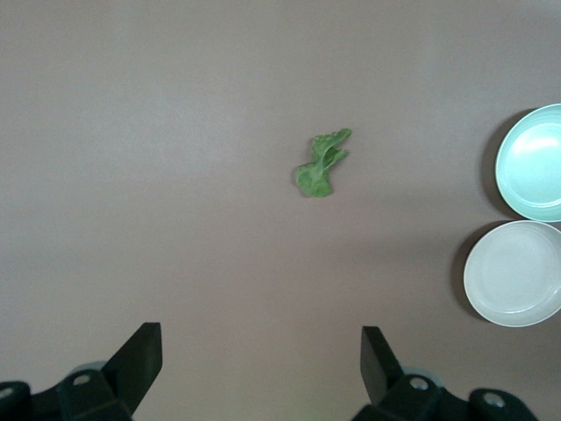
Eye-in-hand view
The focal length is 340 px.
distance between the pale mint-green plate at (535, 162) and the spot at pixel (223, 376): 70 cm
camera-to-wrinkled green lettuce at (320, 164) distance: 57 cm
the wrinkled green lettuce at (320, 164) ↔ the beige plate at (514, 273) distance: 41 cm
depth at the beige plate at (514, 273): 62 cm
the pale mint-green plate at (535, 162) depth value: 59 cm
camera-to-spot at pixel (248, 127) distance: 60 cm
lens-to-spot at pixel (313, 83) distance: 58 cm
which farther the spot at pixel (385, 406) vs the spot at pixel (85, 60): the spot at pixel (85, 60)
